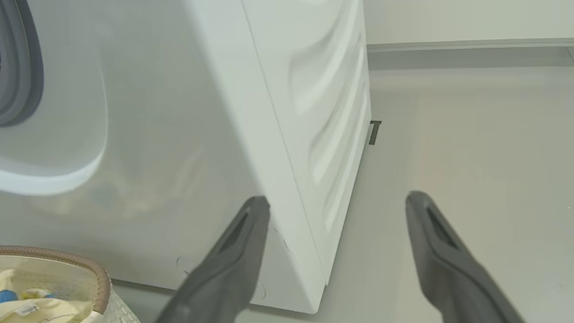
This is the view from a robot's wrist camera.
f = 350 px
### What's the depth to the grey gasket seen at (24, 47)?
a) 26.7 centimeters b) 13.3 centimeters c) 6.6 centimeters
a

### What is the direct line distance between the washing machine seen at (184, 82) and the grey gasket seen at (24, 47)?
a) 21.9 centimeters b) 34.5 centimeters c) 13.9 centimeters d) 8.8 centimeters
c

### what is distance of the washing machine seen at (184, 82) to the camera
a) 11.3 centimeters b) 21.6 centimeters
b

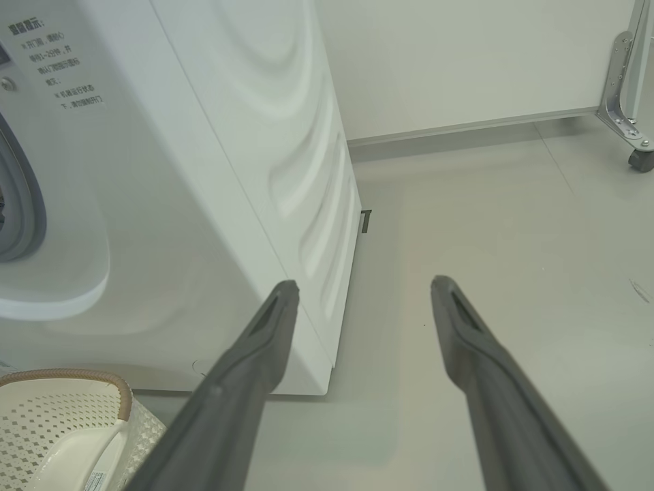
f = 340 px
### What's the depth to the spot at (183, 276)?
a) 16.0 centimeters b) 29.4 centimeters
b

### What is the direct line distance between the caster seen at (642, 158) and the white washing machine seen at (203, 171)?
a) 76.5 centimeters b) 127.3 centimeters
a

### what is distance of the white washing machine seen at (203, 171) to the camera
a) 43.3 centimeters b) 23.7 centimeters
b

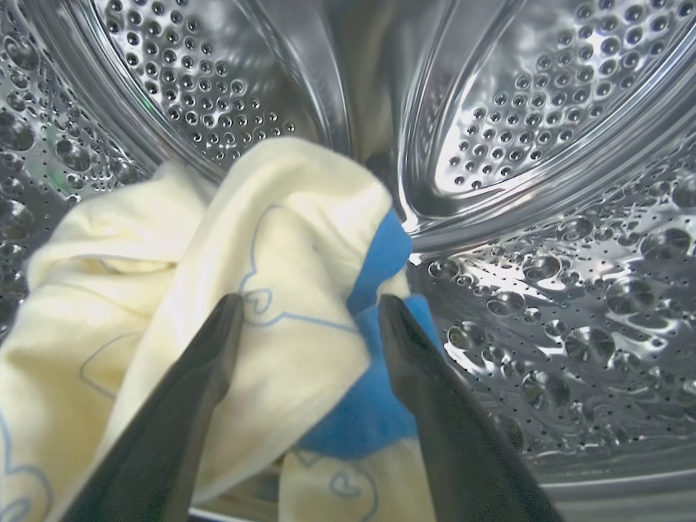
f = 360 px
### What's the depth to the spot at (504, 44)?
a) 36.0 centimeters b) 24.9 centimeters c) 52.1 centimeters d) 17.2 centimeters
b

### What is the direct line distance between the spot at (291, 129) and the spot at (429, 148)?
a) 5.3 centimeters b) 11.2 centimeters c) 23.9 centimeters
b

### what is distance of the spot at (433, 130) to the camera
a) 28.5 centimeters b) 60.2 centimeters
a

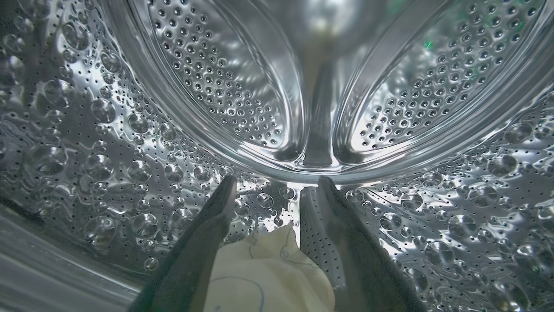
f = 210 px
### What's the depth to the spot at (509, 203)?
a) 34.3 centimeters b) 64.8 centimeters c) 122.2 centimeters d) 18.2 centimeters
d

### What is the direct line distance between the spot at (363, 186) and the spot at (429, 158)?
a) 9.3 centimeters b) 2.9 centimeters c) 5.2 centimeters
a

### what is distance of the spot at (443, 166) to the camera
a) 12.4 centimeters b) 25.6 centimeters
b

